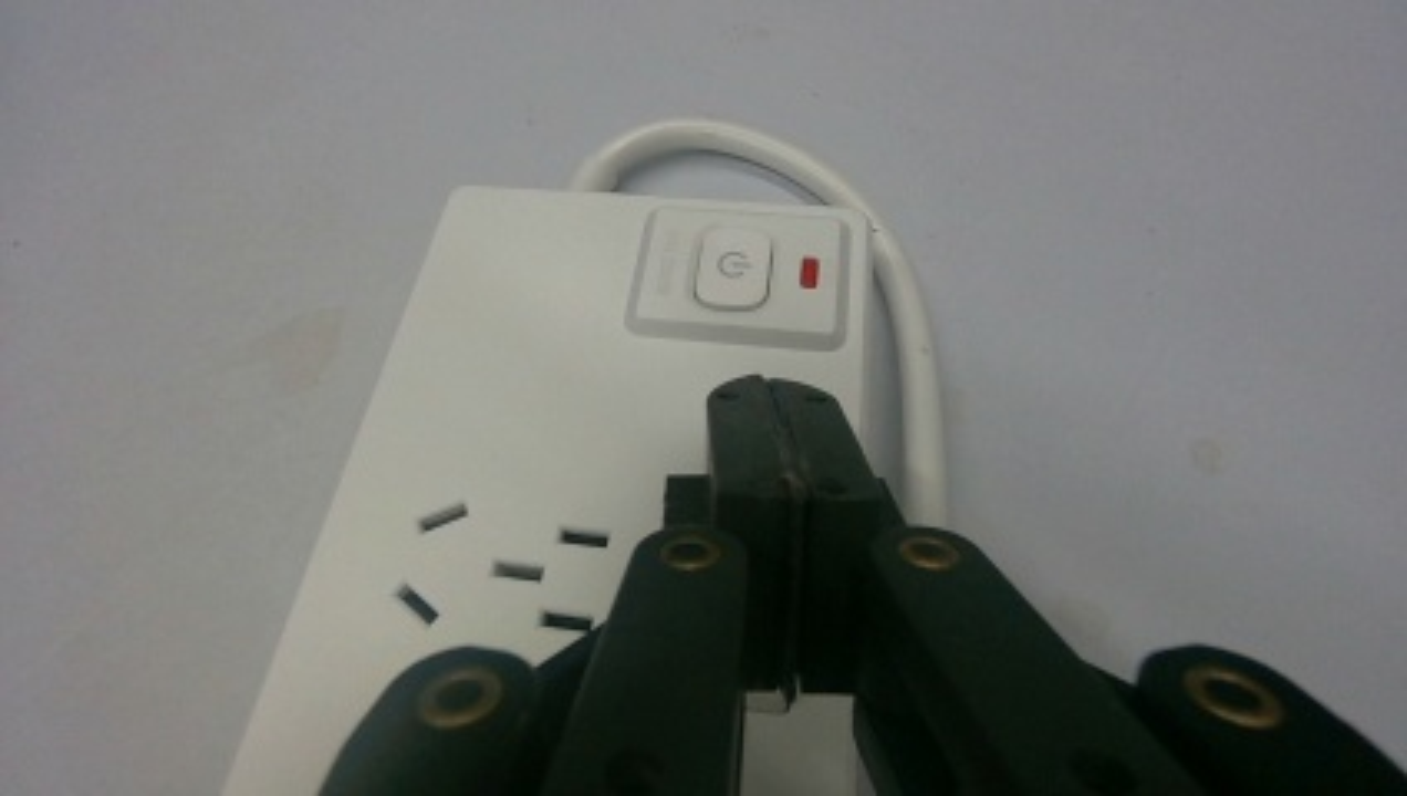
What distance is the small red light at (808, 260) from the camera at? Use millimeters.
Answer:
Close to 129 millimeters.
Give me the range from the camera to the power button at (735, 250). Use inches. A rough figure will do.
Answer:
Its depth is about 5 inches.
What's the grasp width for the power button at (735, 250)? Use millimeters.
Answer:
Roughly 13 millimeters.
